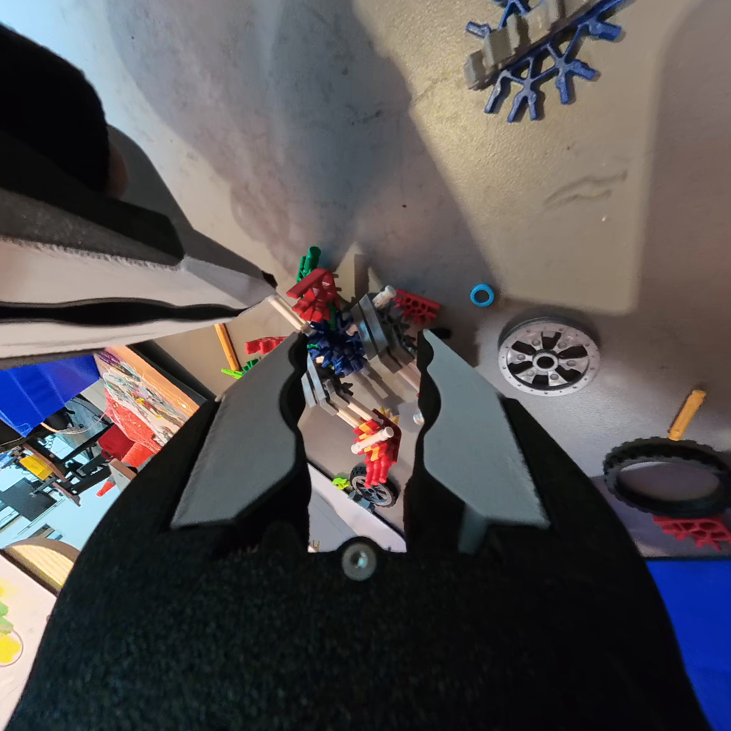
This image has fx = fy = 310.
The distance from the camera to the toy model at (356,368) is 15.6 cm.
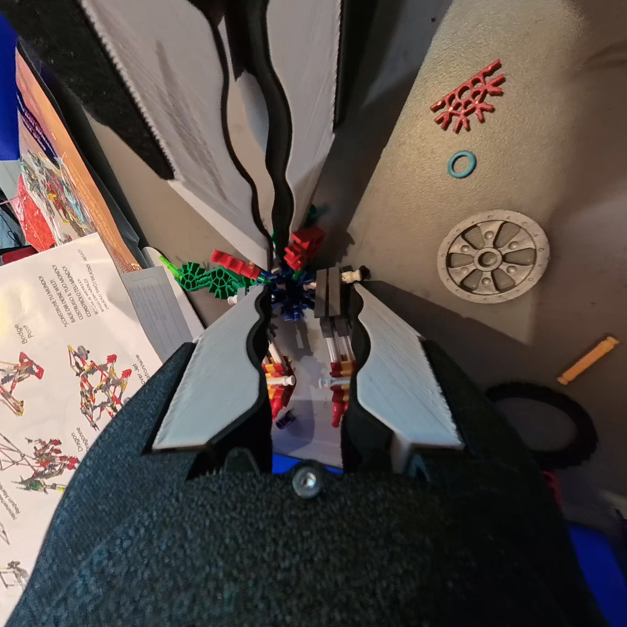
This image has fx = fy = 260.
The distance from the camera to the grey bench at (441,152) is 10.8 cm.
